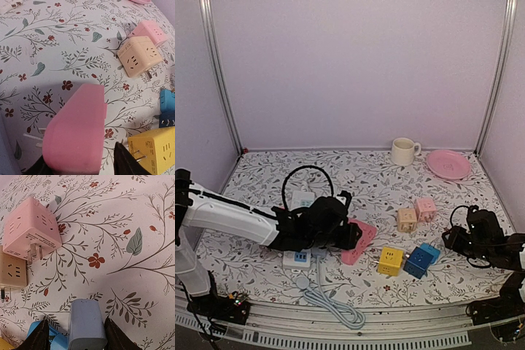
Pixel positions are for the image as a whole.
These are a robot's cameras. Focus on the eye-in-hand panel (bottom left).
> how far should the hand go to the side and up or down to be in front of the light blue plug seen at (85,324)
The offset is 6 millimeters right and 11 millimeters up.
